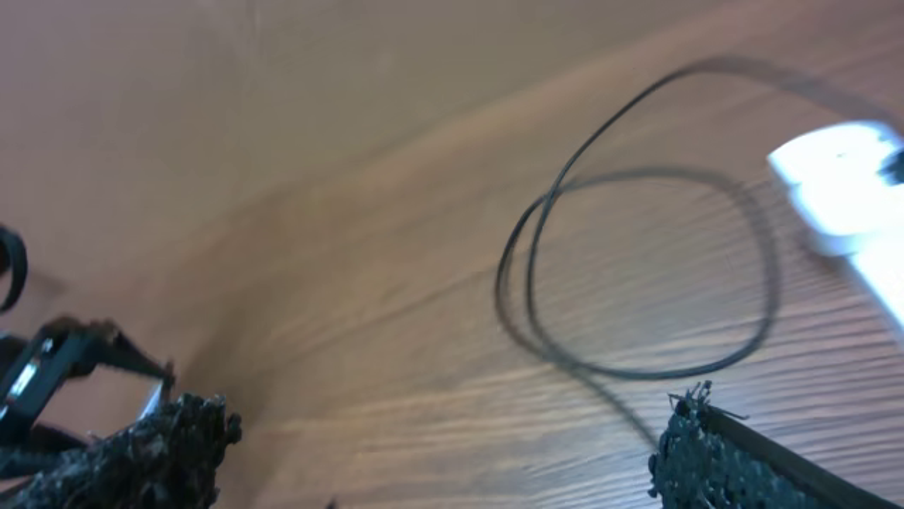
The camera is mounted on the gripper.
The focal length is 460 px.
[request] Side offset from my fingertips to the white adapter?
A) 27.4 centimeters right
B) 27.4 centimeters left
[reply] A)
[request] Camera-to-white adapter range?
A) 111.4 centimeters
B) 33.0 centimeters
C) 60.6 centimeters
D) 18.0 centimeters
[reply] B)
